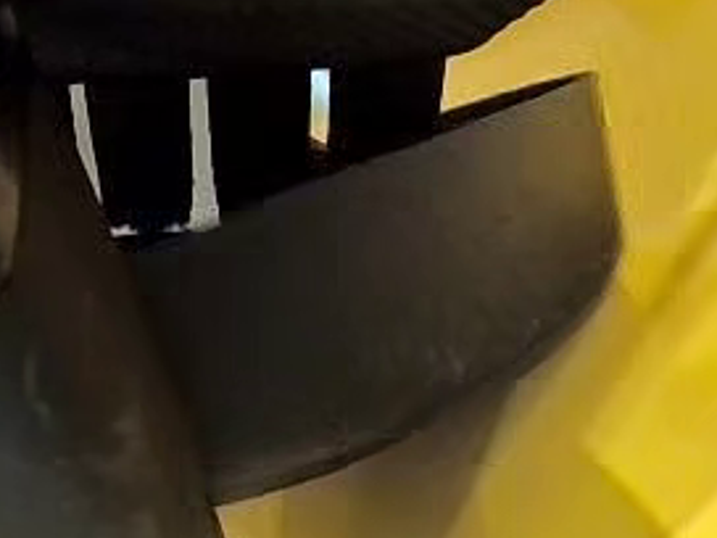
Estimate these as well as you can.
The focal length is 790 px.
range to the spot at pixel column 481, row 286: 9.5 cm
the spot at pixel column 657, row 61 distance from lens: 14.3 cm
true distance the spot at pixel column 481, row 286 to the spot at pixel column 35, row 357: 5.7 cm
